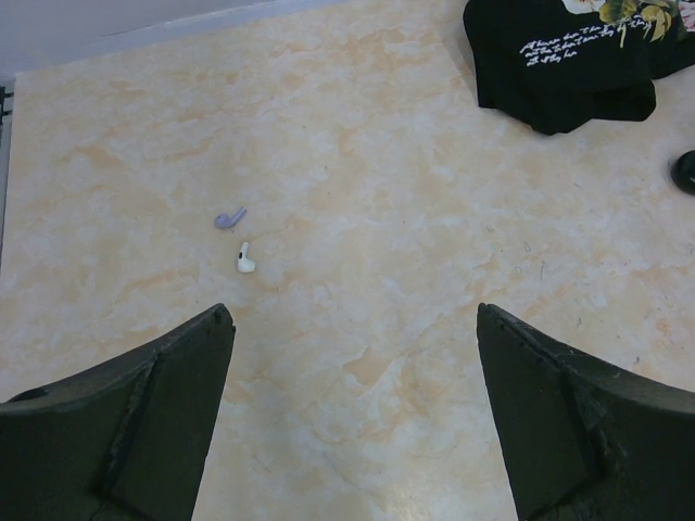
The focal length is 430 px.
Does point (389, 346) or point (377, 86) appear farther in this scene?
point (377, 86)

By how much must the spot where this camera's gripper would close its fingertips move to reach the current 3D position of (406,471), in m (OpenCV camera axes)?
(0.041, 0.146, 0.181)

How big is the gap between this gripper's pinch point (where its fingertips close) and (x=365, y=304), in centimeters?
23.7

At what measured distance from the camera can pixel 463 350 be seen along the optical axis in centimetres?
36.5

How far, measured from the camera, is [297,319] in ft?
1.25

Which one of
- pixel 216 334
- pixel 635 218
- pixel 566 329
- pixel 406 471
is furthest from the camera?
pixel 635 218

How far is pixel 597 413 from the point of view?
7.5 centimetres

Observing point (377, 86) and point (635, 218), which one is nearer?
point (635, 218)

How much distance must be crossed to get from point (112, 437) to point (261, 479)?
0.963 ft

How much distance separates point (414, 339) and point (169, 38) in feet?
1.57

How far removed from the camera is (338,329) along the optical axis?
0.38 meters

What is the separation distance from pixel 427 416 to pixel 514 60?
0.36 meters

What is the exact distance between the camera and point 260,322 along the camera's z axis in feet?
1.25

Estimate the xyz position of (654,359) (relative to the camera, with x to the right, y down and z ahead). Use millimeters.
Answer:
(255, 83, 355)

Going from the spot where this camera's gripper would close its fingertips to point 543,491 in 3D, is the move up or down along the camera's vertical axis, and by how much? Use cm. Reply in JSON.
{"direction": "down", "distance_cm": 3.4}

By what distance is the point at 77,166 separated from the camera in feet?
1.51

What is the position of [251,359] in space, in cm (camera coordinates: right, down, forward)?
(-8.9, 8.6, 37.0)

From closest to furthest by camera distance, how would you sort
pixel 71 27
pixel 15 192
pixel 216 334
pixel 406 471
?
pixel 216 334
pixel 406 471
pixel 15 192
pixel 71 27

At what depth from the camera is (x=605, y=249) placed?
39.6cm

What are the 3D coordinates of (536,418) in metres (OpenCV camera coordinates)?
(0.044, 0.037, 0.100)

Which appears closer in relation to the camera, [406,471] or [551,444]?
[551,444]

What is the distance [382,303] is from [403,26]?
0.36 meters

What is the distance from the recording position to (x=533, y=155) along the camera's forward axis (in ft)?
1.44

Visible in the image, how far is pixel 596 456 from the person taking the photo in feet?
0.25

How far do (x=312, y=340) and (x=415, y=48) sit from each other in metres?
0.37

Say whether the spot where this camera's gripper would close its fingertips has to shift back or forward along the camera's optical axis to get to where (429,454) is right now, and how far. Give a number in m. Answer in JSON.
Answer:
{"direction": "forward", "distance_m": 0.185}

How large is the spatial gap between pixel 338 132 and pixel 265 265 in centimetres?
16.9
